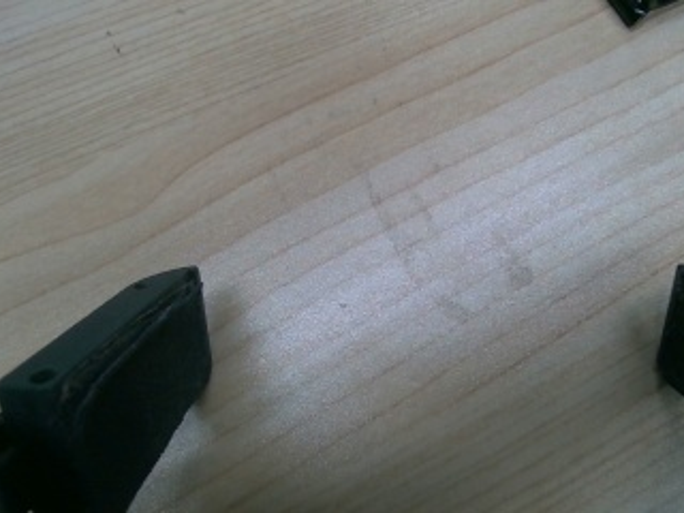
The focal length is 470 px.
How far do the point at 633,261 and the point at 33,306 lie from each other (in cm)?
13.6

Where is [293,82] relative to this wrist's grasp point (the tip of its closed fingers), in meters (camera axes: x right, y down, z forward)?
(-0.032, -0.052, 0.007)

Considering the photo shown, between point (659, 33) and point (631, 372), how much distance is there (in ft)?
0.29

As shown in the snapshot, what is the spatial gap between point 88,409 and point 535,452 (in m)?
0.08

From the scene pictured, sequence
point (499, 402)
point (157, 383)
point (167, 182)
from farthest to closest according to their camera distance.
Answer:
point (167, 182)
point (499, 402)
point (157, 383)

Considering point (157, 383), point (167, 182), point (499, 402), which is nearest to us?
point (157, 383)

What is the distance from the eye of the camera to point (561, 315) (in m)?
0.10

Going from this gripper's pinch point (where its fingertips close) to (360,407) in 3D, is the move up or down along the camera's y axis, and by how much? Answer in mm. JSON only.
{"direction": "down", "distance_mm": 24}

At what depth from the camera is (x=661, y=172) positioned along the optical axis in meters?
0.10

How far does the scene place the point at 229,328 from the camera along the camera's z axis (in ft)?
0.34

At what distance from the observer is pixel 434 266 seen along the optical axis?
104 mm

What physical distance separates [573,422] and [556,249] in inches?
1.47

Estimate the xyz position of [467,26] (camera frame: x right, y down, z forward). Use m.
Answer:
(0.033, -0.060, 0.119)

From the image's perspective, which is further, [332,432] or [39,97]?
[39,97]

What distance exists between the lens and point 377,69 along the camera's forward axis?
11.8 cm

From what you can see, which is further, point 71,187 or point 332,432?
point 71,187

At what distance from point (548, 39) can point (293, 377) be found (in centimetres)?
10.5

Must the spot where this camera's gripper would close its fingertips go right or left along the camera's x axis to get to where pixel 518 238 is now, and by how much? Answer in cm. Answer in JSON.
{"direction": "right", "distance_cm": 2.0}

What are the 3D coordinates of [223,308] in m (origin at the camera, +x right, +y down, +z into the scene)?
(-0.026, 0.012, 0.106)

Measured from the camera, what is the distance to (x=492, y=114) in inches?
4.39

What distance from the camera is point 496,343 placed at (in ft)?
0.32

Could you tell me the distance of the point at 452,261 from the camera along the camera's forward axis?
0.10 metres

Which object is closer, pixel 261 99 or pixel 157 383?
pixel 157 383

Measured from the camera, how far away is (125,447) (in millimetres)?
67

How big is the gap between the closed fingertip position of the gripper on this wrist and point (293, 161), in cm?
4.4

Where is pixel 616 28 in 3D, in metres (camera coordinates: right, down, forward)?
(0.072, -0.060, 0.114)

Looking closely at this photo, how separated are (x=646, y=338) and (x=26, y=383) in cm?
10.9
